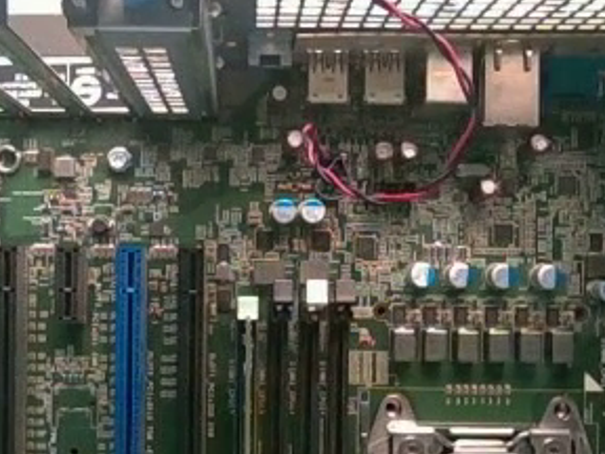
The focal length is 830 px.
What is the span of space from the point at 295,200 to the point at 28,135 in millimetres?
94

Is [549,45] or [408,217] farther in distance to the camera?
[408,217]

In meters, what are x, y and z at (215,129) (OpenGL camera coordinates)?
(-0.030, 0.033, -0.281)

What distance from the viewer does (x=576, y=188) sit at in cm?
28.9

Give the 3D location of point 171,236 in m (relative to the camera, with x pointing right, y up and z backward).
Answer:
(-0.045, -0.003, -0.278)

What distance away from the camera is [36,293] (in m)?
0.27

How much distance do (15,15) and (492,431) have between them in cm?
19.8

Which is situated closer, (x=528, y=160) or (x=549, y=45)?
(x=549, y=45)

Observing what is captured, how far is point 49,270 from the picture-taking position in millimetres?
274

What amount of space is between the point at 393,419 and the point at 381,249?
5.7 cm

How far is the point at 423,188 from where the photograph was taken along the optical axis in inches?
11.17

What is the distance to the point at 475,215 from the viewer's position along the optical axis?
28.6cm

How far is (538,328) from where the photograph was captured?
0.28 metres

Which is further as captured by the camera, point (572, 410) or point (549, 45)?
point (572, 410)

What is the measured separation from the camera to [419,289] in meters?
0.28

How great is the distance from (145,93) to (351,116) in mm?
77

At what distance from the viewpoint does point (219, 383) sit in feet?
0.91

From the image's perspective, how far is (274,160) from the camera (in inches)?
11.09

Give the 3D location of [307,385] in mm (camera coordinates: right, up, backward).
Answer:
(1, -53, -275)

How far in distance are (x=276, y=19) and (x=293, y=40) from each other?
0.02 meters

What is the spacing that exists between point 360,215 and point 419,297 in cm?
3.4
